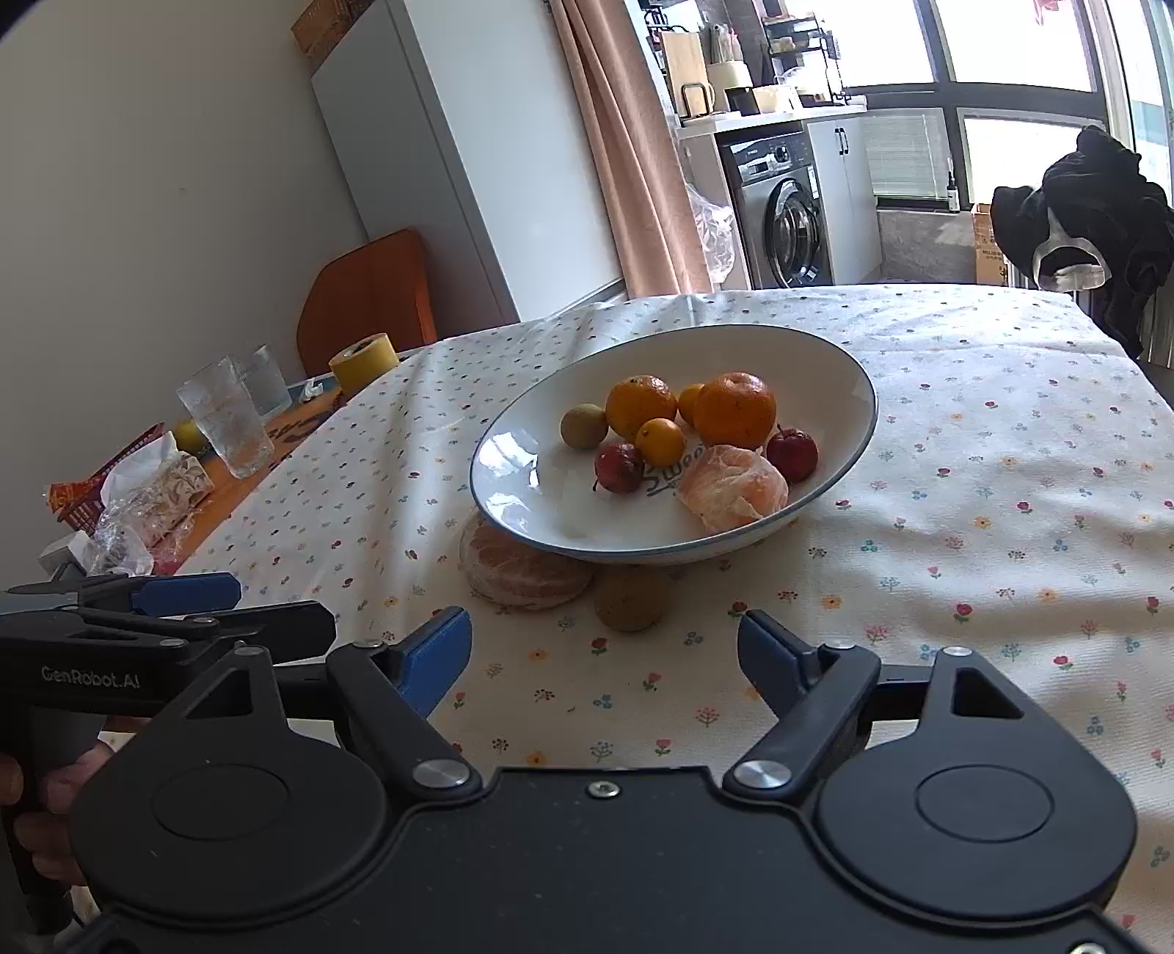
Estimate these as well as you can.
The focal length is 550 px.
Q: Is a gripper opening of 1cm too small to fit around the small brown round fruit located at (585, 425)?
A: Yep.
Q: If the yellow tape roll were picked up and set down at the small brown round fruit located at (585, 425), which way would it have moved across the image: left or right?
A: Right.
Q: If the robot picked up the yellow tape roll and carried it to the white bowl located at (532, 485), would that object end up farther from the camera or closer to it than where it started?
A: Closer.
